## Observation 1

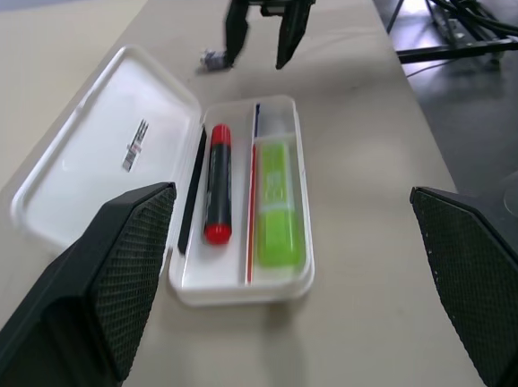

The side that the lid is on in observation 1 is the left.
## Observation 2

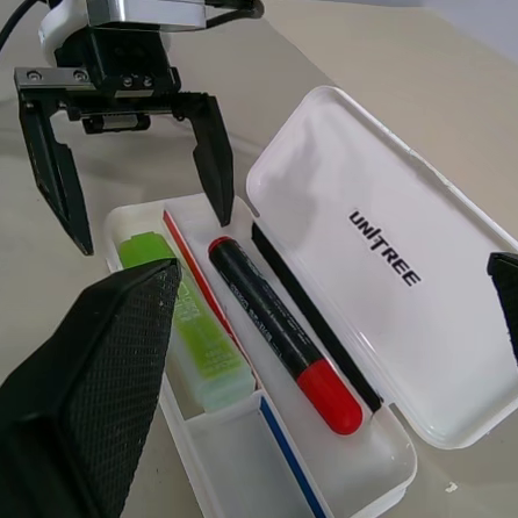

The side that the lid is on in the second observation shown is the right.
